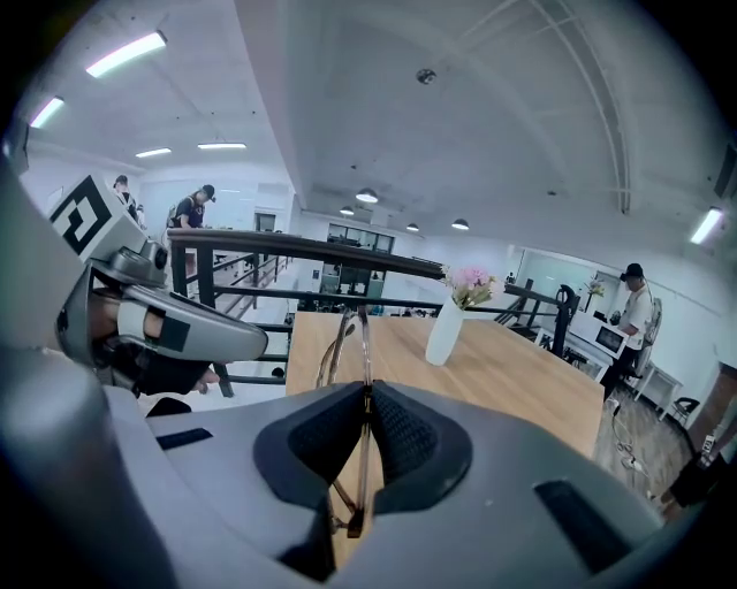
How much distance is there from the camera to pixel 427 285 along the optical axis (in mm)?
6242

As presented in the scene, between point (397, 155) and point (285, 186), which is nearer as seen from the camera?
point (397, 155)

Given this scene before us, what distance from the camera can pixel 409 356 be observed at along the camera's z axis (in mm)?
484

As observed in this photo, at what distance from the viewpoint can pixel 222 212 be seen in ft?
10.89

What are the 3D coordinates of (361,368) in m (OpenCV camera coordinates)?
(-0.024, 0.174, 0.393)

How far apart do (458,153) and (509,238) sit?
8.922 ft

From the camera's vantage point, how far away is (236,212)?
3474 mm

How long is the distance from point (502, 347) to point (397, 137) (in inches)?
142.59

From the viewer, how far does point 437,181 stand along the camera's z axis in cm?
381.4

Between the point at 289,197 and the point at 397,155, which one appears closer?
the point at 397,155

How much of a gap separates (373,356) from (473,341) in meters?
0.47

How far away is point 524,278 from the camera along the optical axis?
155.23 inches

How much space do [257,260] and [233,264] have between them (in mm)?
619

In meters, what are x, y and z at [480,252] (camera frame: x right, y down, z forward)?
(3.527, -1.388, 4.954)

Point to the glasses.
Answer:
(366, 356)

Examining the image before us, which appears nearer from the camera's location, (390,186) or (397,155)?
(397,155)

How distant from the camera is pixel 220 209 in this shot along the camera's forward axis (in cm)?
327.5

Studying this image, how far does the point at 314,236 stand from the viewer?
583.1 cm

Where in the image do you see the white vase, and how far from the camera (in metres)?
[443, 331], 0.437 metres
